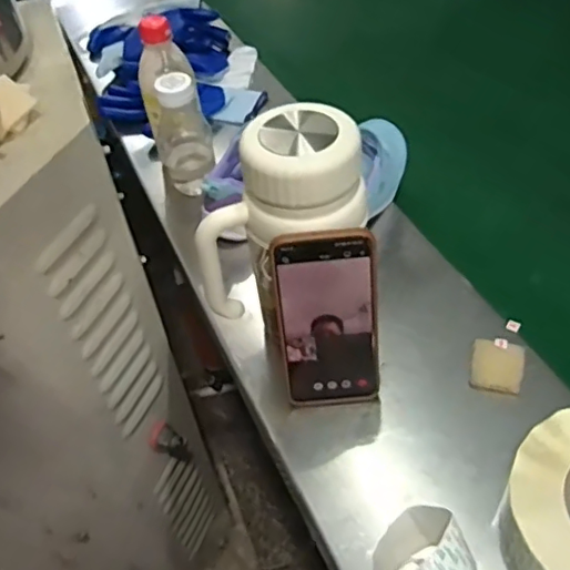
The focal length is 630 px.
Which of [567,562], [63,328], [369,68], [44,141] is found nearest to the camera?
[567,562]

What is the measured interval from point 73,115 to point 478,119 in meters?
0.57

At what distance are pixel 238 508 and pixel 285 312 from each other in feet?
2.62

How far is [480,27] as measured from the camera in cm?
103.5

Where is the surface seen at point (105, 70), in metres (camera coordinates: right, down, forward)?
(-0.259, -0.311, 0.918)

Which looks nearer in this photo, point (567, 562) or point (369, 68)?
point (567, 562)

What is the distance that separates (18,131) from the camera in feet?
1.77

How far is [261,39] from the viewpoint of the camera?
1024mm

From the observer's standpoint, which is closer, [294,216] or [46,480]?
[294,216]

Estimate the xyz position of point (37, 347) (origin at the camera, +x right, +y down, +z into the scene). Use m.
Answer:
(-0.219, 0.055, 0.569)

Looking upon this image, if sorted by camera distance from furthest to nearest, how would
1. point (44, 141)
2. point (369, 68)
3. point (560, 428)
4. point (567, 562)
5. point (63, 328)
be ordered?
point (369, 68), point (63, 328), point (44, 141), point (560, 428), point (567, 562)

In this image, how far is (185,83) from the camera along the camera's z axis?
64.4cm

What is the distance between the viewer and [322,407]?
54.3 cm

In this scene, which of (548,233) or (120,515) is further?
(120,515)

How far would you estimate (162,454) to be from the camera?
812 millimetres

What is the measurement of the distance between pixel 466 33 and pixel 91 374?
803mm

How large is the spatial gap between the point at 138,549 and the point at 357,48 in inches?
32.44

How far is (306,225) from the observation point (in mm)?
471

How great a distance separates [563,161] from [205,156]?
1.496ft

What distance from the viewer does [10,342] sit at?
0.55m

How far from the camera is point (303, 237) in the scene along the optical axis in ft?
1.49

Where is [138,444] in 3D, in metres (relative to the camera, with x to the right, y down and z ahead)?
(-0.173, 0.187, 0.757)

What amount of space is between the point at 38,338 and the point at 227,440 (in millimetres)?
803
